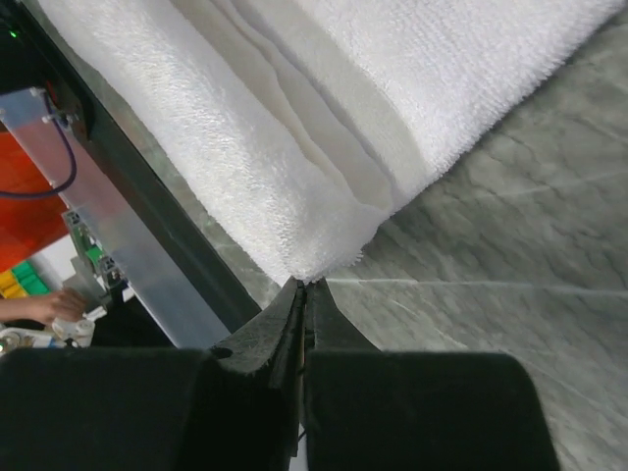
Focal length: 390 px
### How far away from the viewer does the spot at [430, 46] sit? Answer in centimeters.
12 centimeters

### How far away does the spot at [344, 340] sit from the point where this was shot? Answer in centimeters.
8 centimeters

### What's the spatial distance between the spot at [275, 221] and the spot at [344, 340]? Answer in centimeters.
7 centimeters

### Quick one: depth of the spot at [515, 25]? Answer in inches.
4 inches

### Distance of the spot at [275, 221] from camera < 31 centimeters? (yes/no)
yes

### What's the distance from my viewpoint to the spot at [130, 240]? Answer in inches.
23 inches

